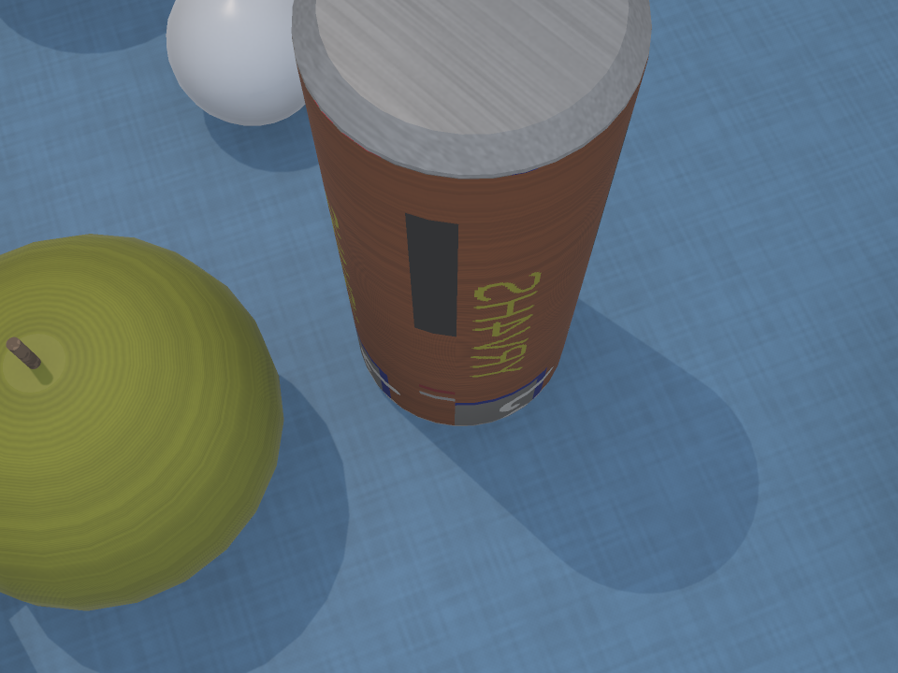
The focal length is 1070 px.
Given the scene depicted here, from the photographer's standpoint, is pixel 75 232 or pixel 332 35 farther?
pixel 75 232

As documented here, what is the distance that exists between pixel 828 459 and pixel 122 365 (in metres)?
0.172

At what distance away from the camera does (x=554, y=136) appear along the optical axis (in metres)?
0.147

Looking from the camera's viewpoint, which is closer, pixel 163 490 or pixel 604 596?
pixel 163 490

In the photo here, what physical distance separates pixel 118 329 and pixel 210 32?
97 mm

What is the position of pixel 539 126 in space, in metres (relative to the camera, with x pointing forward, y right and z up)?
(0.146, 0.012, 0.029)

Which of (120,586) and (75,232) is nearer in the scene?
(120,586)

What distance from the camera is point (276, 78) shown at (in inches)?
10.65

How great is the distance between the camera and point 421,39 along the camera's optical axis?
0.494 ft

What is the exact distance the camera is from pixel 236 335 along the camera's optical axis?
0.219 meters

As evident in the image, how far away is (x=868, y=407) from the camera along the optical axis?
27.1 cm

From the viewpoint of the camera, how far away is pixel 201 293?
0.716 ft

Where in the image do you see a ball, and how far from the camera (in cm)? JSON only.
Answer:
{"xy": [236, 58], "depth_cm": 26.5}

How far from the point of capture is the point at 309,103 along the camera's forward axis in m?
0.158

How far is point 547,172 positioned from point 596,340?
131 mm

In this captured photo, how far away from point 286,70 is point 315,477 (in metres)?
0.103

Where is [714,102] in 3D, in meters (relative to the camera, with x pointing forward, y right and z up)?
(0.304, 0.075, 0.067)

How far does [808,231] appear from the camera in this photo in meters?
0.289
